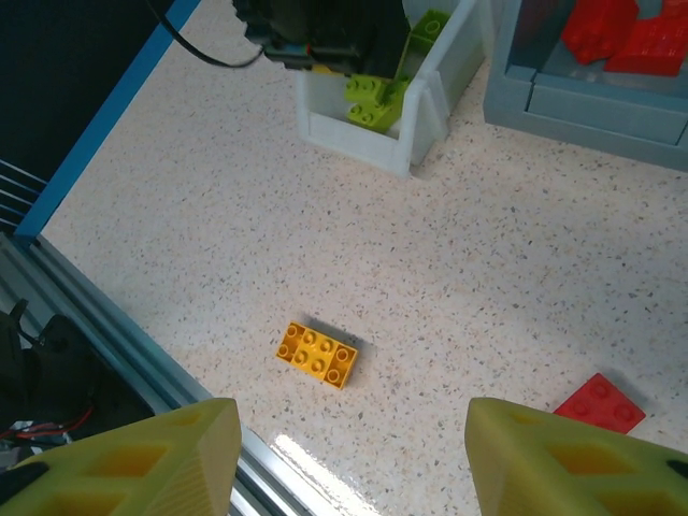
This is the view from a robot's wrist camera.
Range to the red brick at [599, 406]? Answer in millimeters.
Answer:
240 mm.
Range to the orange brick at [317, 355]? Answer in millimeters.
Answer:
319 mm.
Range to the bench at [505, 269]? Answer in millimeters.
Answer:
306 mm.
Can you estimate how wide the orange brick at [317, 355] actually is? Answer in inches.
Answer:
1.3 in.
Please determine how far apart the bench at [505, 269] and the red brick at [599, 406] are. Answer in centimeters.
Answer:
10.6 cm.
